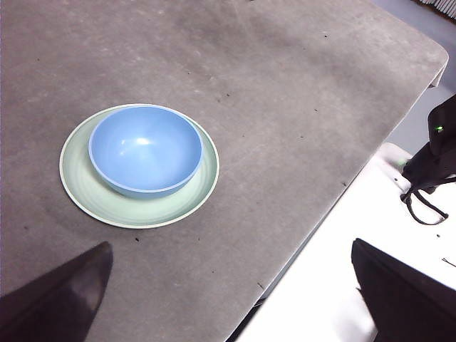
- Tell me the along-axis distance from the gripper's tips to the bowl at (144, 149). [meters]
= 0.333
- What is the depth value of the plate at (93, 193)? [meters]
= 0.406
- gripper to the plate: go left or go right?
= left
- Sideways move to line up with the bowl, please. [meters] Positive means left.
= 0.127
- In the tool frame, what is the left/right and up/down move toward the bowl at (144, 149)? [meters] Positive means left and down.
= 0.127, 0.060
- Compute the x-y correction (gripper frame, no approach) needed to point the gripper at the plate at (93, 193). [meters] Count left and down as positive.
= 0.176, 0.097
